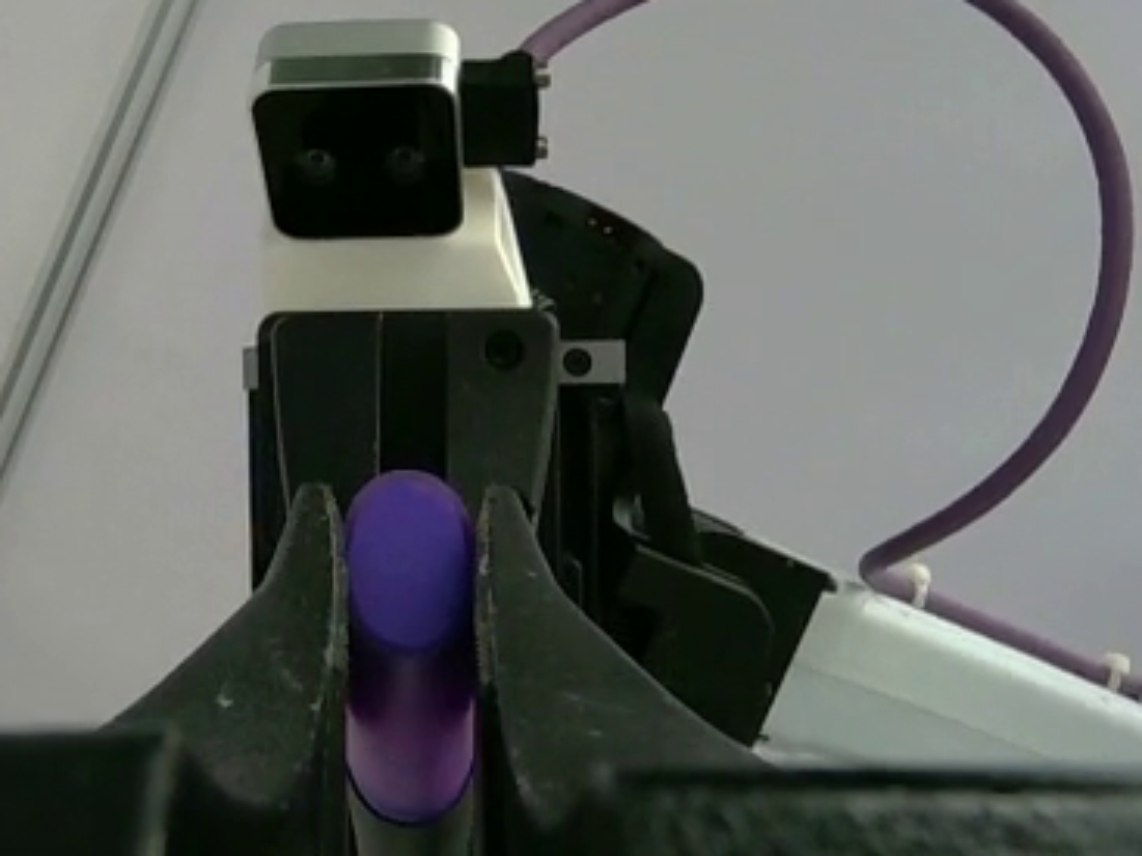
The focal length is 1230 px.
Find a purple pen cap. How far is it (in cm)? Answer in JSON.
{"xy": [409, 540], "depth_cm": 12.9}
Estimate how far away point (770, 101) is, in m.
0.821
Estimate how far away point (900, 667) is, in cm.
36.3
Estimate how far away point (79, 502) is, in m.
0.962
